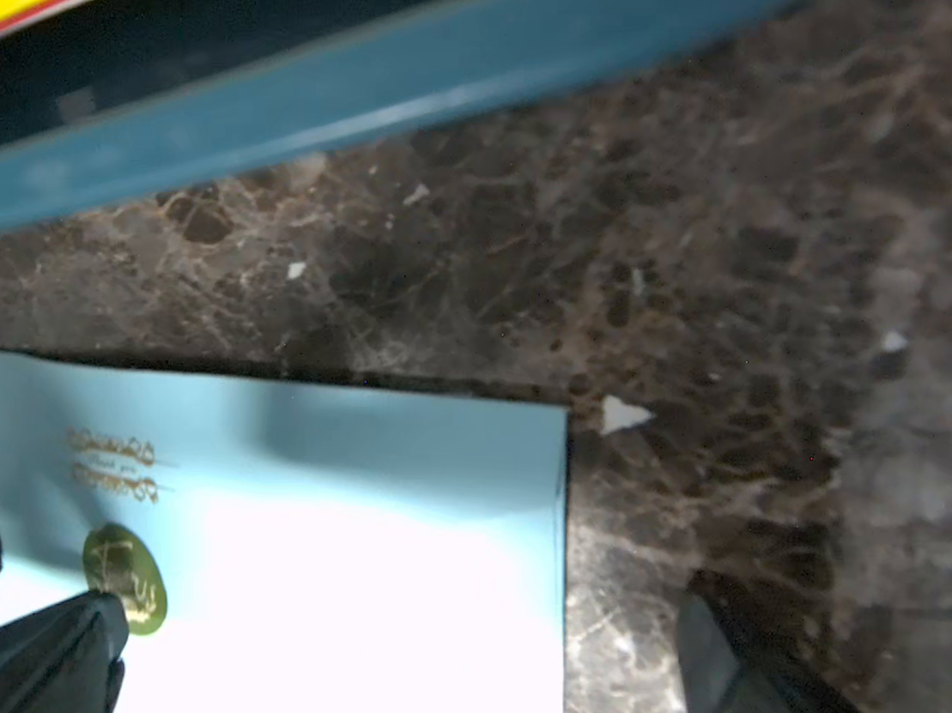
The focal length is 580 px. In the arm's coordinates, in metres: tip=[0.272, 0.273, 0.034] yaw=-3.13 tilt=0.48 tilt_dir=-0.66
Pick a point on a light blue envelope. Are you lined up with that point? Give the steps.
Light blue envelope: at (348, 522)
Where the gripper would land: (441, 547)
Error right in the picture ≈ -0.021 m
Error up in the picture ≈ 0.000 m
Picture right, in the arm's axes = (cos(yaw), sin(yaw)) = (cos(-3.13), sin(-3.13)) = (-1.000, -0.012)
Picture up, in the arm's axes = (-sin(yaw), cos(yaw)) = (0.012, -1.000)
Move = error right · picture right + error up · picture up = -0.021 · (-1.000, -0.012) + 0.000 · (0.012, -1.000) = (0.021, 0.000) m
New position = tip + move = (0.272, 0.273) + (0.021, 0.000) = (0.293, 0.273) m
Length of the move = √(0.021² + 0.000²) = 0.021 m
Lined up (within 0.02 m)? 0.021 ≥ 0.02, so no
